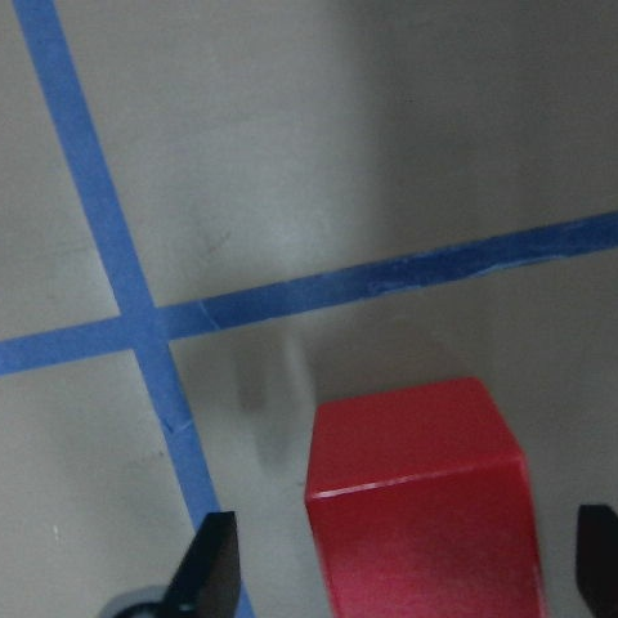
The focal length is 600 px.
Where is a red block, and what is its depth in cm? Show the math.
Location: (419, 501)
Edge pixels: (310, 521), (529, 494)
Size in the image = √((529 - 310)² + (521 - 494)²) = 221 px
Real size ≈ 4.8 cm
Distance = focal length × real size / size in the image = 600 × 4.8 / 221 = 13.0 cm
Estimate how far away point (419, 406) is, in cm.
16.1
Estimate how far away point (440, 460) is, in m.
0.13
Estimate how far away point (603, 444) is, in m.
0.18
